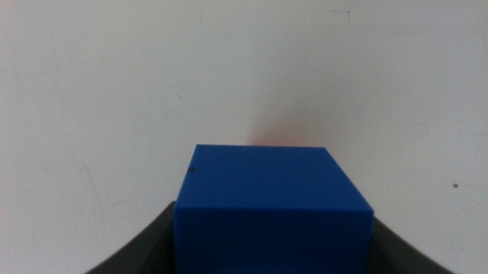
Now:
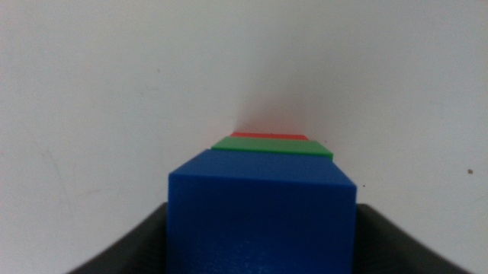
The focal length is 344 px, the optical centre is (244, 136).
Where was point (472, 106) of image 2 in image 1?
[455, 127]
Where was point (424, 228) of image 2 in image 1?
[415, 236]
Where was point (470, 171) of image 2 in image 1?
[455, 185]
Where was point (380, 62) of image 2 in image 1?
[372, 89]
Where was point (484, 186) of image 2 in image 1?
[469, 198]
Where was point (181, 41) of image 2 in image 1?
[200, 72]
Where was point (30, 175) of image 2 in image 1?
[69, 187]
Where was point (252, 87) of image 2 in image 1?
[261, 111]
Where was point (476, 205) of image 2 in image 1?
[462, 215]
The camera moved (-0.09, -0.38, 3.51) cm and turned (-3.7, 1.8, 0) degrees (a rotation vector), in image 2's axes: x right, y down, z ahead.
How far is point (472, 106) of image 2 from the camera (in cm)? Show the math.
Same point in image 1: (455, 127)
Lens distortion: small
Corrected for the turn = (455, 127) rotated by (3.7, -1.8, 0) degrees = (441, 105)
Shift in x = 441 − 472 = -31 px
Pixels from centre = 441 − 244 = 197 px
Depth = (focal length × move right − pixels from centre × move ahead) ÷ shift = (344 × (-0.09) − 197 × 3.51) ÷ (-31) = (-30.96 − 691.47) ÷ (-31) = -722.43 ÷ (-31) = 23.3 cm
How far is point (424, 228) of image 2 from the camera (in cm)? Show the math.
Same point in image 1: (415, 236)
Lens distortion: small
Corrected for the turn = (415, 236) rotated by (3.7, -1.8, 0) degrees = (399, 211)
Shift in x = 399 − 424 = -25 px
Pixels from centre = 399 − 244 = 155 px
Depth = (focal length × move right − pixels from centre × move ahead) ÷ shift = (344 × (-0.09) − 155 × 3.51) ÷ (-25) = (-30.96 − 544.05) ÷ (-25) = -575.01 ÷ (-25) = 23.0 cm
